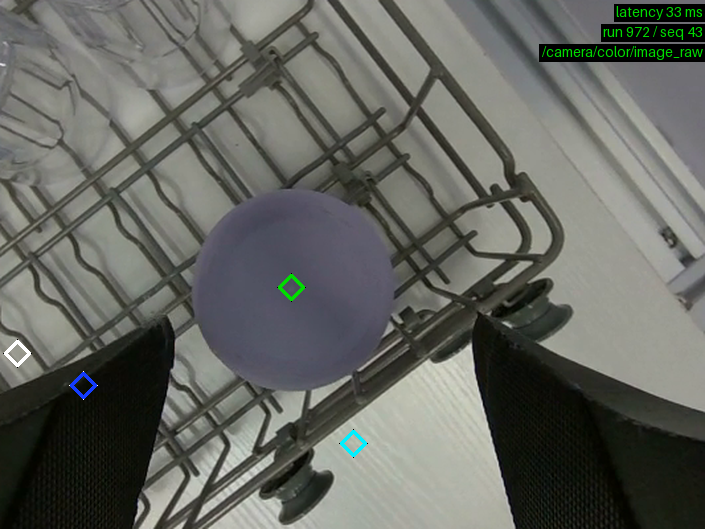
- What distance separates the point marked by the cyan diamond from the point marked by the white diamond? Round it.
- ~20 centimetres
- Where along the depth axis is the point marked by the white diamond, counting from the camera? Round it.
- ~28 centimetres
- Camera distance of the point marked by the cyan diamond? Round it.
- ~30 centimetres
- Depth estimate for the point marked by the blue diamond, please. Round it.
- ~9 centimetres
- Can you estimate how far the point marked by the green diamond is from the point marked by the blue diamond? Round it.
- ~7 centimetres
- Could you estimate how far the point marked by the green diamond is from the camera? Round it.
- ~15 centimetres
